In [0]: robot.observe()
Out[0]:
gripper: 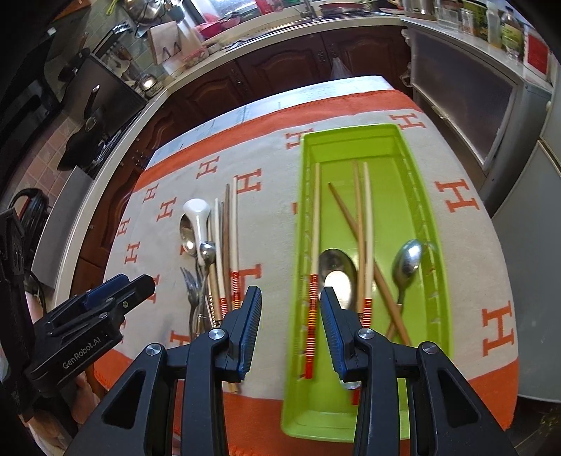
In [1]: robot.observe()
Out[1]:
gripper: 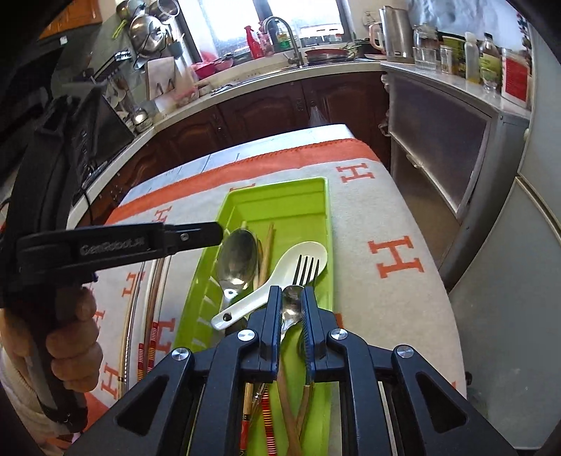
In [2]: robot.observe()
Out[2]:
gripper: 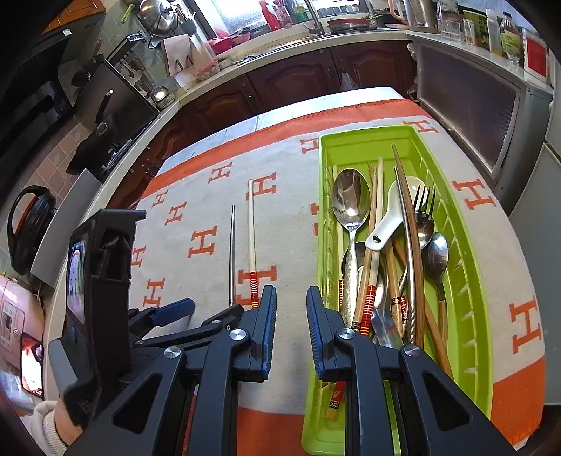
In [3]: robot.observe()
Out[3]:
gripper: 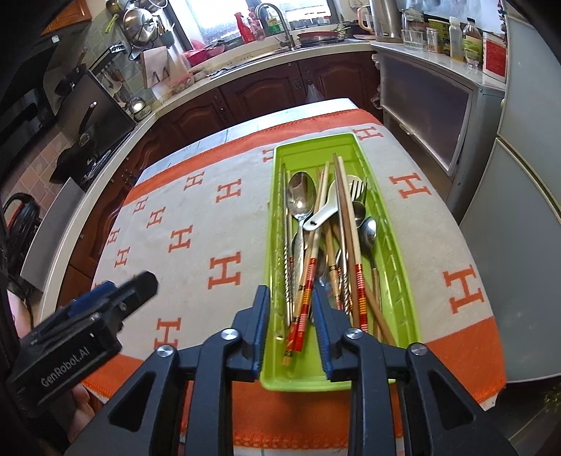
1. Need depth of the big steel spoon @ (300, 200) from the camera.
Approximately 10.0 inches.
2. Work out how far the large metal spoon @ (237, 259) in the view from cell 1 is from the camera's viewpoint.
Approximately 7.9 inches.
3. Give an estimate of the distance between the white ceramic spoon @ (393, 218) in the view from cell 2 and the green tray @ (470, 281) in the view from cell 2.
Approximately 3.5 inches.
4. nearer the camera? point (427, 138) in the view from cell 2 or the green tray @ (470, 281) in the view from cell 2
The green tray @ (470, 281) in the view from cell 2.
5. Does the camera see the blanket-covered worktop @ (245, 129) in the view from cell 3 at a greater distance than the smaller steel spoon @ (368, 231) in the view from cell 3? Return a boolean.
True
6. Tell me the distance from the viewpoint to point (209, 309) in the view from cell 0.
Approximately 8.7 inches.
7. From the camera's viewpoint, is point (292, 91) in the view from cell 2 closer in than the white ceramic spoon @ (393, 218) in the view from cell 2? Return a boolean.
False
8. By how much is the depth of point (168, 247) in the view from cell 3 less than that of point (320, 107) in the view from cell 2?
3.3 inches.
